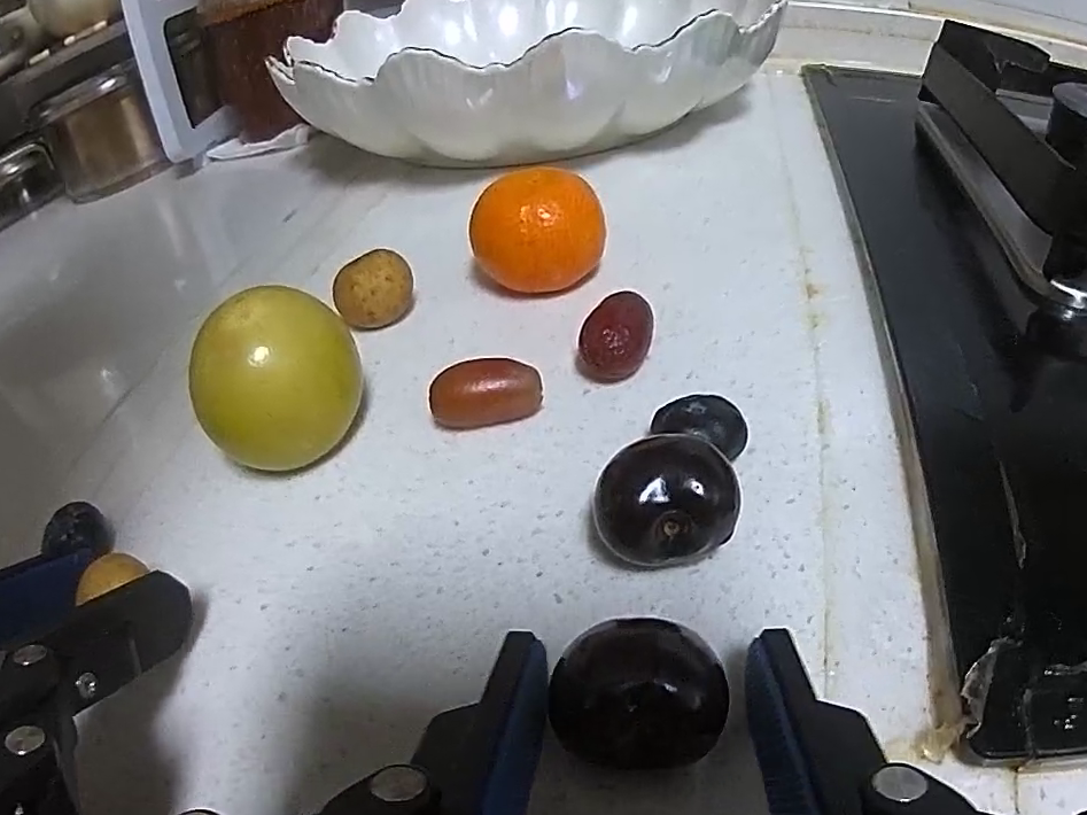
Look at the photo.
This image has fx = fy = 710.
Which direction, left or right as seen by the camera, moves the green-yellow round fruit seen at (276, 366) horizontally farther from the dark plum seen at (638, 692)?
[1] left [2] right
[1] left
As the camera sees it, on which side, left or right, is the green-yellow round fruit seen at (276, 366) free to be touched without a sideways swipe also catching the dark plum?
[1] right [2] left
[2] left
